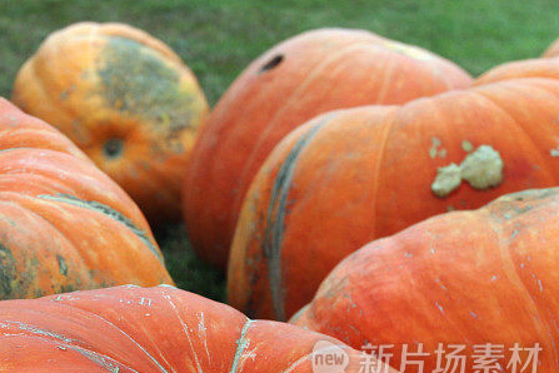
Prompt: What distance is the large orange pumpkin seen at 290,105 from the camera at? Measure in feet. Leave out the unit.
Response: 5.9

